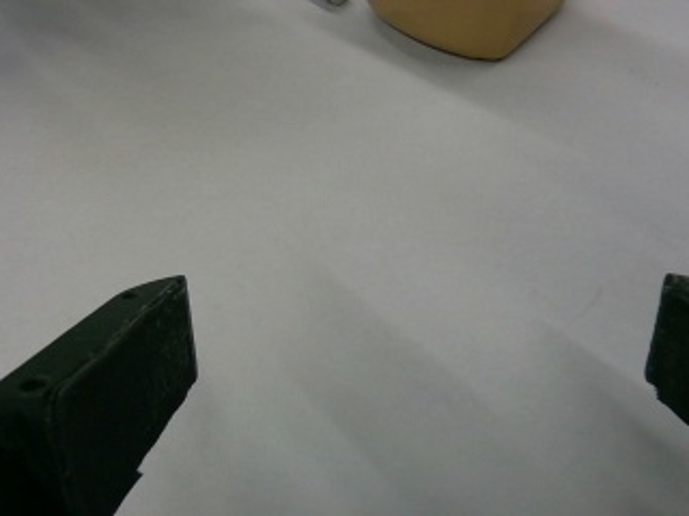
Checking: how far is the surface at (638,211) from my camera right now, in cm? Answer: approx. 13.0 cm
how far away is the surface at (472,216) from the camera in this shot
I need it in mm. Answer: approx. 140 mm
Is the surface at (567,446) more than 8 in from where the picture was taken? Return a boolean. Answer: false
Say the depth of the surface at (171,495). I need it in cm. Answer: approx. 11.4 cm
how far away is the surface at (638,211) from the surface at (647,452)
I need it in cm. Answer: approx. 6.7 cm
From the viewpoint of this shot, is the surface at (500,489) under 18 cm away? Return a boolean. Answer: true
